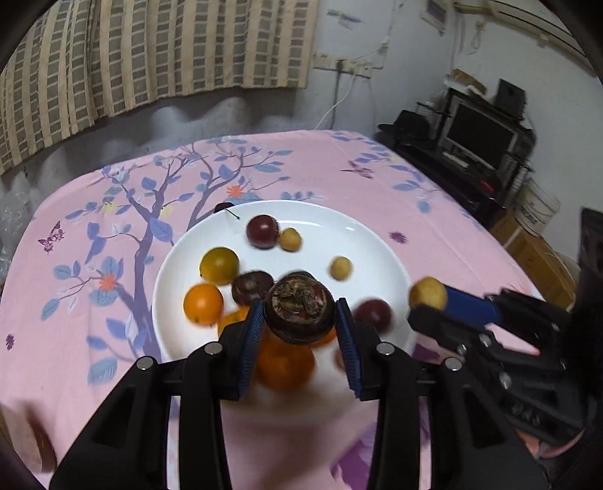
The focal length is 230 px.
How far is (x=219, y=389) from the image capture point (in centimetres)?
6.2

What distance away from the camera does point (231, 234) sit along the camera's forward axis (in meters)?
0.27

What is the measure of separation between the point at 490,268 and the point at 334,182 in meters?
0.32

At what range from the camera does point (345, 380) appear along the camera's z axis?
17.1 centimetres

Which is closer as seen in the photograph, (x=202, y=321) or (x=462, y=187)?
(x=202, y=321)

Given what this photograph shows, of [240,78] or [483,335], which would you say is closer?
[483,335]

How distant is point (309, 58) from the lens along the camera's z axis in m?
0.63

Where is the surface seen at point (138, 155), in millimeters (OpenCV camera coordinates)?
(-631, -368, 705)

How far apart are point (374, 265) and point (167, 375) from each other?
0.773 ft

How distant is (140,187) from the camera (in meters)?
0.32

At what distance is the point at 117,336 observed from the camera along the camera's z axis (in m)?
0.17

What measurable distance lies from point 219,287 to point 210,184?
0.634 feet

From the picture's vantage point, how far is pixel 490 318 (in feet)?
0.35

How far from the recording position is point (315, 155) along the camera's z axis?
1.530ft

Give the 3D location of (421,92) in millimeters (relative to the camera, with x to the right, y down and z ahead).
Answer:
(735, -928, 1007)

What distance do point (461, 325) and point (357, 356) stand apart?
6.7 centimetres

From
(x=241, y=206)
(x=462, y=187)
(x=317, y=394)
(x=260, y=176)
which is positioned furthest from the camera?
(x=462, y=187)
